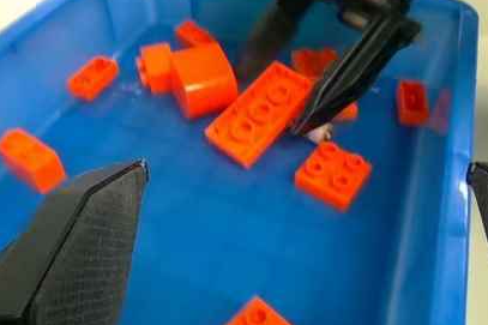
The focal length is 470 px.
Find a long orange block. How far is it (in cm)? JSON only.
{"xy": [28, 157], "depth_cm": 23.3}
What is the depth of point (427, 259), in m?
0.167
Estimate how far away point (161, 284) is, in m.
0.208
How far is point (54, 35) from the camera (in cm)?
26.6
